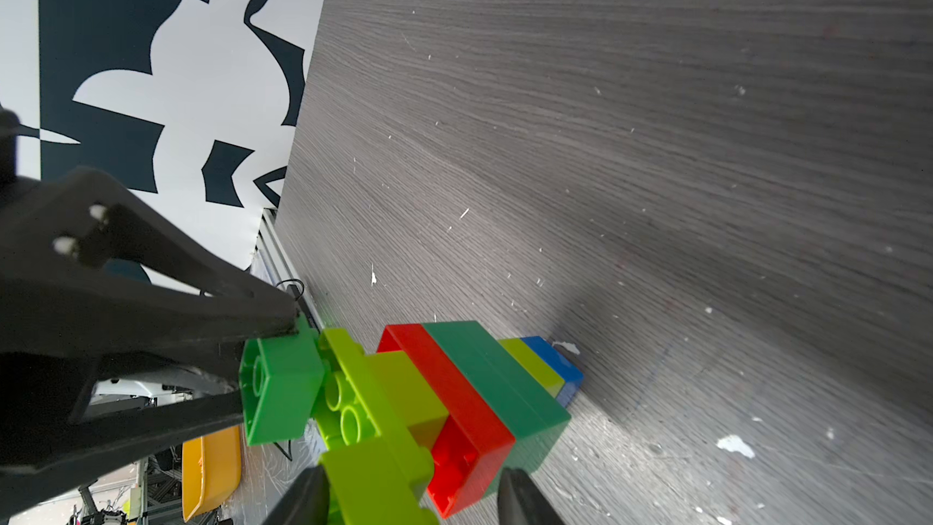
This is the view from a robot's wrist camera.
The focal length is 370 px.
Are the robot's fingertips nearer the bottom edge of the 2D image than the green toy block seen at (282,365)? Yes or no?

yes

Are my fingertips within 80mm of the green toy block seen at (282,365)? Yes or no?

yes

